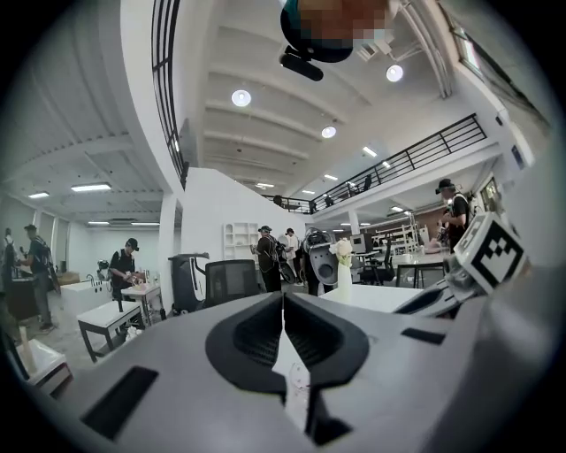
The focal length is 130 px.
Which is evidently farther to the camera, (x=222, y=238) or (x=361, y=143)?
(x=361, y=143)

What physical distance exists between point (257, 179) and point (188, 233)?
697.1 centimetres

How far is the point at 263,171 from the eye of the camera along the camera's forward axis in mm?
8488

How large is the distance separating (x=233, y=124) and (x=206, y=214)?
4406 mm

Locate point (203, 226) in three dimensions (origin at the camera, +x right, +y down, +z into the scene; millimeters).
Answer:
(-2176, 34, 3424)

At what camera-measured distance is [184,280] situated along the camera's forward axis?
193.3cm

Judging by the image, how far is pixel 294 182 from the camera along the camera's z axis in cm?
949.4

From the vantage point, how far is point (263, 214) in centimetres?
435.6

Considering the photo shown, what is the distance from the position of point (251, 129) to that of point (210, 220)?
473.9 centimetres

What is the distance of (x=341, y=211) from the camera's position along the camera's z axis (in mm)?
5781

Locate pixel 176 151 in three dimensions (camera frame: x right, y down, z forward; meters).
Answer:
(-2.665, -1.874, 2.605)

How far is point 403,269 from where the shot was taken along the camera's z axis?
1222mm

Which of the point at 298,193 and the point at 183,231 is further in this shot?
the point at 298,193

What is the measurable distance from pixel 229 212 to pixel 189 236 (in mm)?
1315

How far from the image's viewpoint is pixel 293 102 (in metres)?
4.184

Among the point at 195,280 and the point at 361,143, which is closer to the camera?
the point at 195,280

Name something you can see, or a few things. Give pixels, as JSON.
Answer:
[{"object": "clear plastic cup", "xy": [299, 380]}]

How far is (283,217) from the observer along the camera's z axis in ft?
15.832
